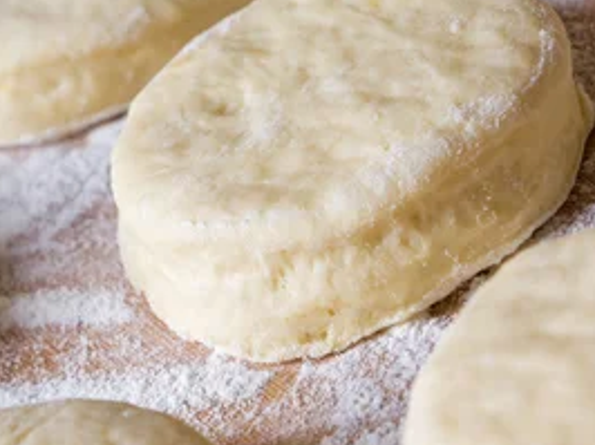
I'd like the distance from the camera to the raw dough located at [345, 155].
approx. 14.0 inches

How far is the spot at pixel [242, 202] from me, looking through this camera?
approx. 14.0 inches

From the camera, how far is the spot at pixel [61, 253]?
approx. 15.5 inches

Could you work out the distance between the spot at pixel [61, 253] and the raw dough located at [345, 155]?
approx. 2.5 inches

